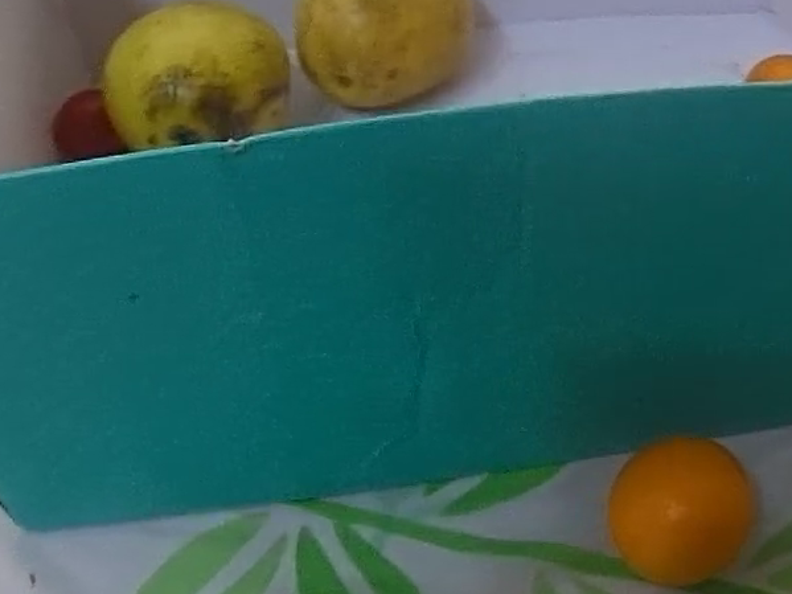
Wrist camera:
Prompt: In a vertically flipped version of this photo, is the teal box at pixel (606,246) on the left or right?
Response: Right.

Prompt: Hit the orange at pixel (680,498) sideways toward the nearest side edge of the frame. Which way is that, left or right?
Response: Right.

